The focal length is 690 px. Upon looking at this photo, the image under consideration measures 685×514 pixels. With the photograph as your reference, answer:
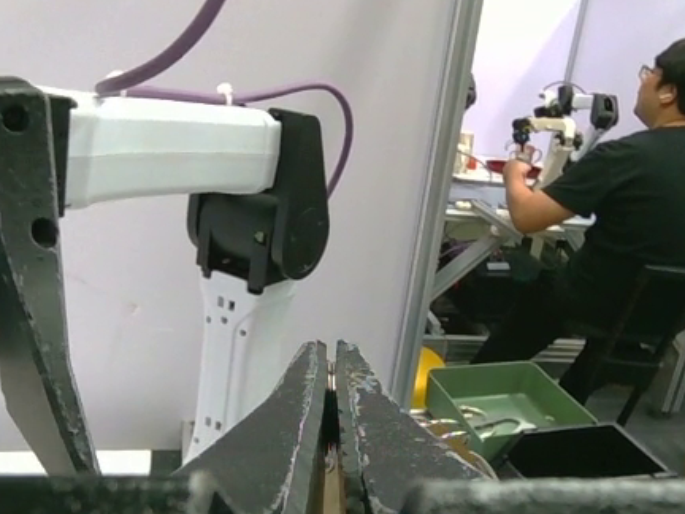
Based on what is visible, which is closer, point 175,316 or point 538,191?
point 175,316

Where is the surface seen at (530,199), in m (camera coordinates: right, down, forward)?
(0.518, -0.159, 1.902)

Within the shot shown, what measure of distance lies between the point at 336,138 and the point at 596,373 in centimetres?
146.3

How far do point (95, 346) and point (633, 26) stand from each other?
2626mm

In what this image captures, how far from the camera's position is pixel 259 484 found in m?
0.074

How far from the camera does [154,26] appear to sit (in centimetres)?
73.5

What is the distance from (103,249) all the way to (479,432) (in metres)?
0.555

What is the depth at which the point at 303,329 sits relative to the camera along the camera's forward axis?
2.930 feet

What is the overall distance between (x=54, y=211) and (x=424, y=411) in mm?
853

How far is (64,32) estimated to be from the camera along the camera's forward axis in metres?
0.717

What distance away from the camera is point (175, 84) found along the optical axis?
0.758 m

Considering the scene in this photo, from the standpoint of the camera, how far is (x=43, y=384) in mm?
184

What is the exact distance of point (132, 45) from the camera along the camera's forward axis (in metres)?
0.736

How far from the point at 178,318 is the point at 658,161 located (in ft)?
4.382

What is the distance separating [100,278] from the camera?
0.822 m

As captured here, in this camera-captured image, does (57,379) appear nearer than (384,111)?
Yes

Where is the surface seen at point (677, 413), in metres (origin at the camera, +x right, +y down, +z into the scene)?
(1.314, 0.613, 2.669)

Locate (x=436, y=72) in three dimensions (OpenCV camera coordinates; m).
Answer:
(0.111, -0.218, 0.819)

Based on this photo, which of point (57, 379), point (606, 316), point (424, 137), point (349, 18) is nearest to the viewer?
point (57, 379)

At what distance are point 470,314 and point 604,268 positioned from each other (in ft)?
2.249

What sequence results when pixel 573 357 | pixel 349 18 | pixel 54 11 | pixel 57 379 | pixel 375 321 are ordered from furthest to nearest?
1. pixel 573 357
2. pixel 375 321
3. pixel 349 18
4. pixel 54 11
5. pixel 57 379

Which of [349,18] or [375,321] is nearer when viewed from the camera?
[349,18]

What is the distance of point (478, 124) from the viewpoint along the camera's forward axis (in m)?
2.967
